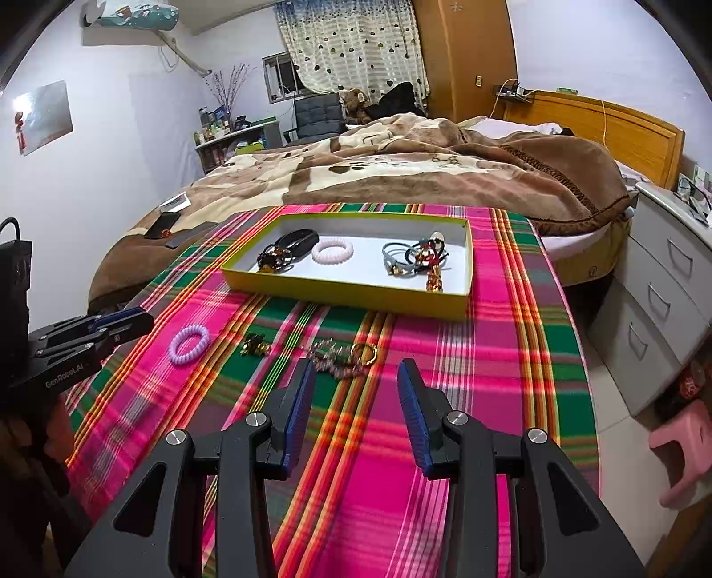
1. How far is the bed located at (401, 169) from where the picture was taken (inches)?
30.9
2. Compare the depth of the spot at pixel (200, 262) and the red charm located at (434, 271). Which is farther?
spot at pixel (200, 262)
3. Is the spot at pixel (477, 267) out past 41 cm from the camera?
no
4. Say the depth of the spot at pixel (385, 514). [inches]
5.0
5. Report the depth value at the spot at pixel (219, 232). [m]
0.484
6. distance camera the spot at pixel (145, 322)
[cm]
17.7
